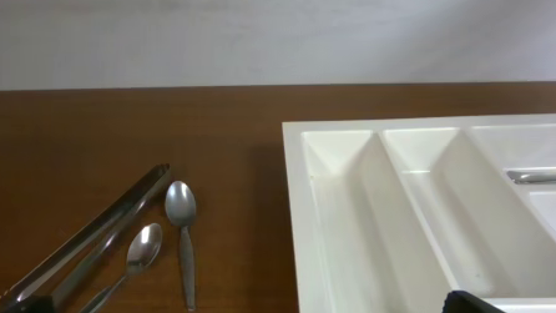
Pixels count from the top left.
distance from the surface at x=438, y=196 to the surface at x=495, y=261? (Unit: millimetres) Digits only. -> 86
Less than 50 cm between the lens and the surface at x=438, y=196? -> yes
